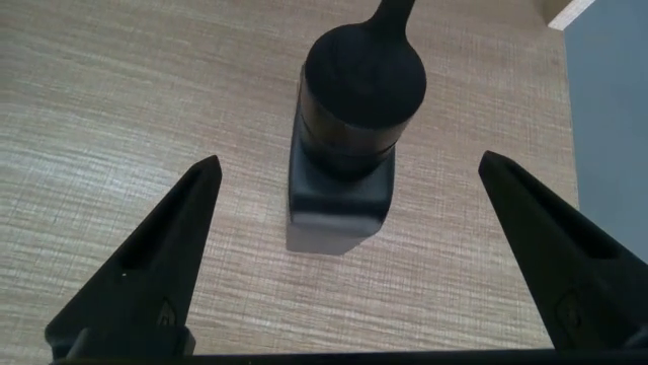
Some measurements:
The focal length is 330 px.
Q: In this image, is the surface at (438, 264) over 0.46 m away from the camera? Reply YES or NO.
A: NO.
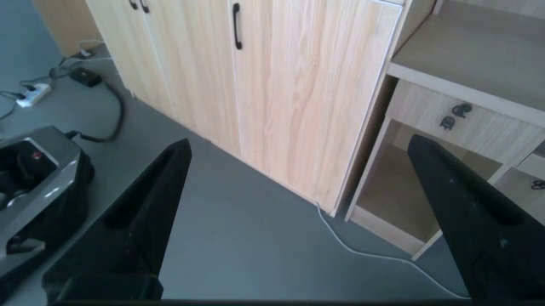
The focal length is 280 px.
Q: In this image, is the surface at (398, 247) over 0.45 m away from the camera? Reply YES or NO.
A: YES.
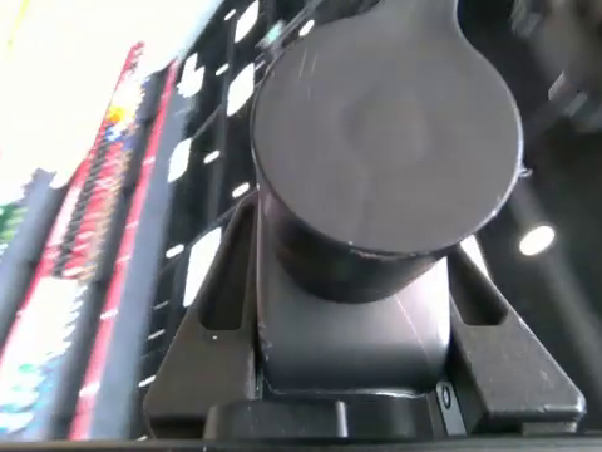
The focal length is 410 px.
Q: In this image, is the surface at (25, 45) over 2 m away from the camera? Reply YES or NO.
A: NO.
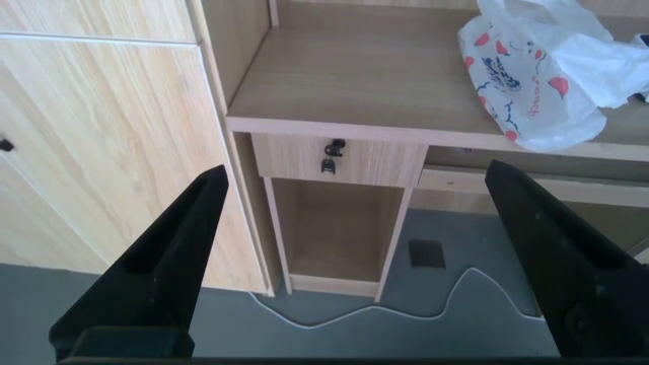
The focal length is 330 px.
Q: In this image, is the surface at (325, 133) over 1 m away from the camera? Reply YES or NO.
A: NO.
